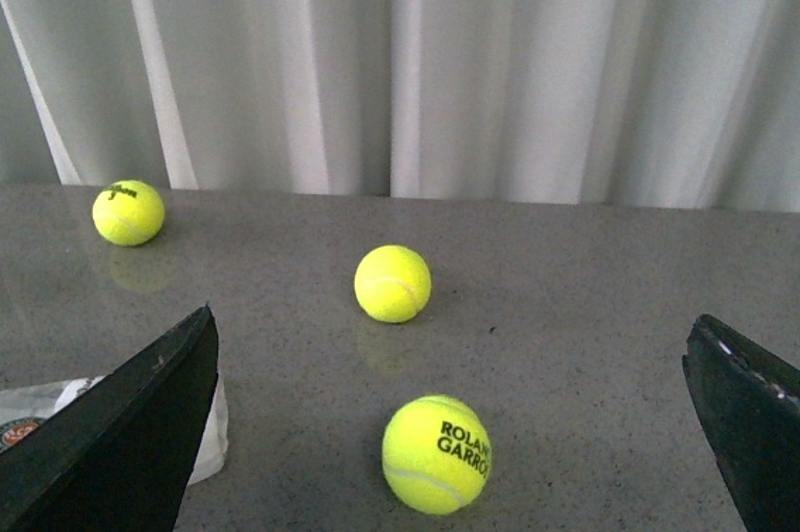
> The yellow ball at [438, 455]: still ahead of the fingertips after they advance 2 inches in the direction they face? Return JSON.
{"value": true}
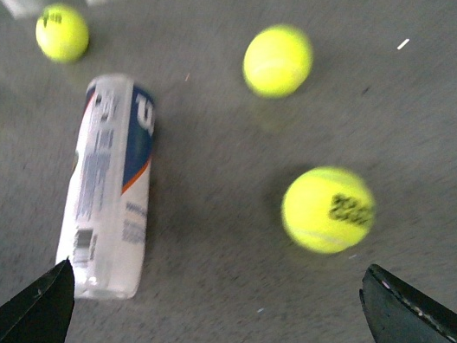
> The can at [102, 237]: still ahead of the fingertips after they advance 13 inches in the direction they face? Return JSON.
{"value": false}
